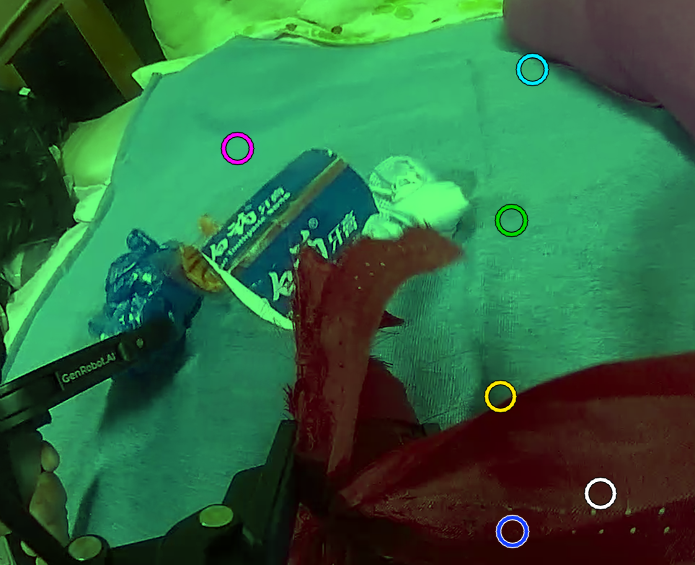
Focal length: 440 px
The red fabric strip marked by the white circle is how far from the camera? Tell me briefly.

Its depth is about 5.4 centimeters.

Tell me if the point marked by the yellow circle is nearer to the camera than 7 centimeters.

no

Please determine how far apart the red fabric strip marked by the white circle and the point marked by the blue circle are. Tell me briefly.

approx 1.5 centimeters

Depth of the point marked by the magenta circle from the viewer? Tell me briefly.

Around 47.3 centimeters.

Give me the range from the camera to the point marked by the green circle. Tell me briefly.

About 22.1 centimeters.

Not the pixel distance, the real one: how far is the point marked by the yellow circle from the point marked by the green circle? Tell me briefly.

Approximately 10.0 centimeters.

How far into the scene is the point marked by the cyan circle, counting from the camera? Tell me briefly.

I'd estimate 33.4 centimeters.

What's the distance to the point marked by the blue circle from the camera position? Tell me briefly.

It's roughly 5.7 centimeters from the lens.

